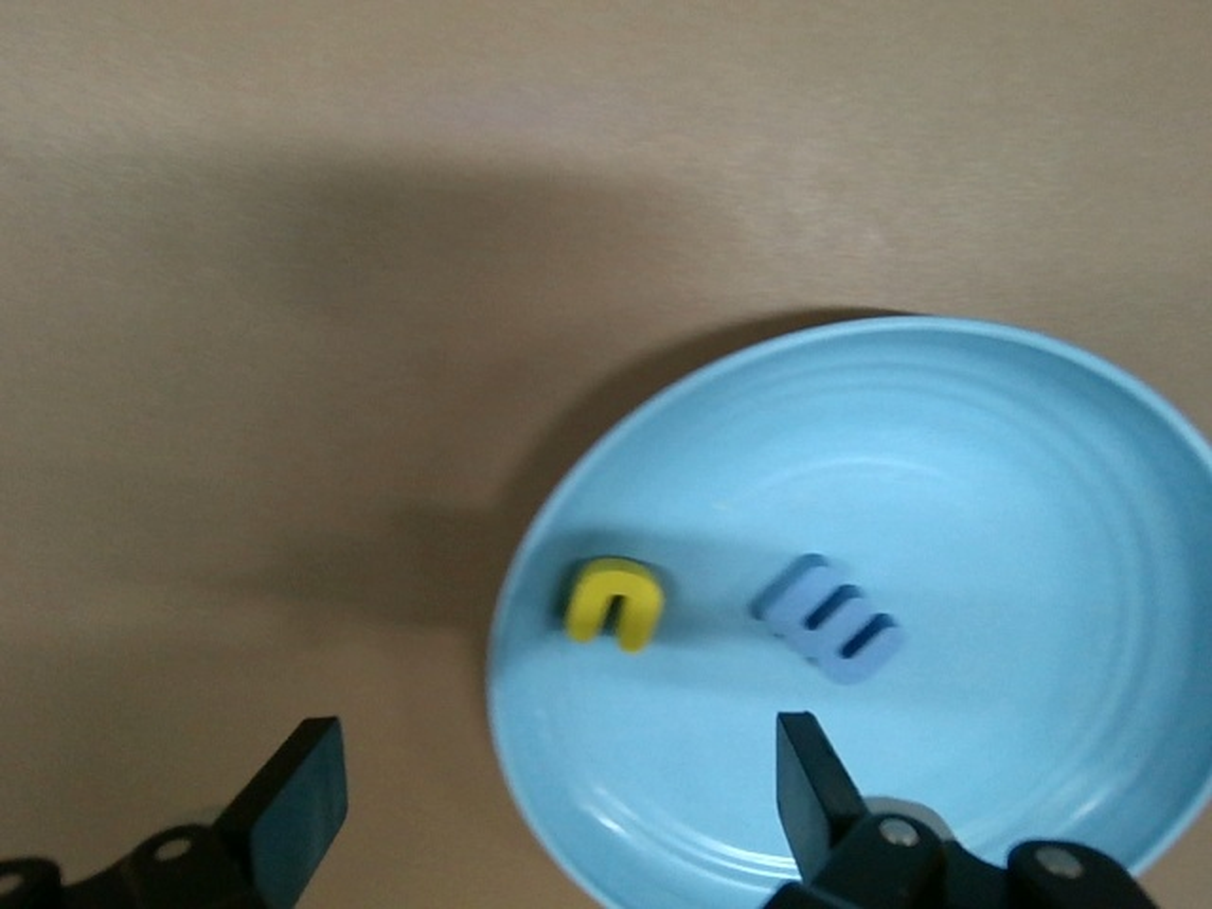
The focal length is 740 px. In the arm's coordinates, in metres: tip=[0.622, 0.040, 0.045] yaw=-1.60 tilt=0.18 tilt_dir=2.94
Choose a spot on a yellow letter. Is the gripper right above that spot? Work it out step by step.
Yellow letter: at (614, 574)
Where the gripper would land: (573, 638)
Gap right in the image ~ 0.011 m
Gap up in the image ~ 0.018 m
Image right, in the arm's axes = (cos(yaw), sin(yaw)) = (cos(-1.60), sin(-1.60)) = (-0.029, -1.000)
Image up, in the arm's axes = (-sin(yaw), cos(yaw)) = (1.000, -0.029)
Move = gap right * image right + gap up * image up = 0.011 * (-0.029, -1.000) + 0.018 * (1.000, -0.029) = (0.018, -0.012) m
Target = tip + move = (0.622, 0.040) + (0.018, -0.012) = (0.640, 0.028) m
Length of the move = sqrt(0.018**2 + (-0.012)**2) = 0.022 m
Lined up (within 0.02 m)? 0.022 >= 0.02, so no
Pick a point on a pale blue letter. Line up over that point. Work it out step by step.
Pale blue letter: at (830, 622)
Where the gripper would land: (573, 638)
Gap right in the image ~ 0.070 m
Gap up in the image ~ 0.003 m
Image right, in the arm's axes = (cos(yaw), sin(yaw)) = (cos(-1.60), sin(-1.60)) = (-0.029, -1.000)
Image up, in the arm's axes = (-sin(yaw), cos(yaw)) = (1.000, -0.029)
Move = gap right * image right + gap up * image up = 0.070 * (-0.029, -1.000) + 0.003 * (1.000, -0.029) = (0.001, -0.070) m
Target = tip + move = (0.622, 0.040) + (0.001, -0.070) = (0.623, -0.030) m
Length of the move = sqrt(0.001**2 + (-0.070)**2) = 0.070 m
Lined up before moving (within 0.02 m)? 0.070 >= 0.02, so no
